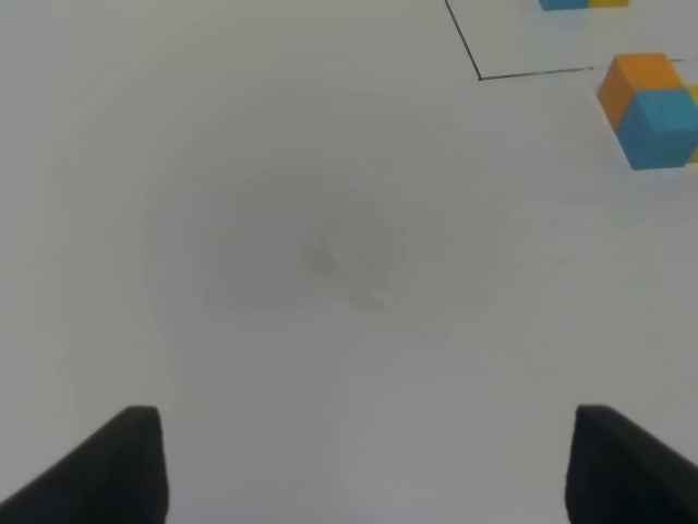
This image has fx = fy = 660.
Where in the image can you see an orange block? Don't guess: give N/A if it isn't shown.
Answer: x=644, y=82
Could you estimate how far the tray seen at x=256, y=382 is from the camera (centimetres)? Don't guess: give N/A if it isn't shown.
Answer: N/A
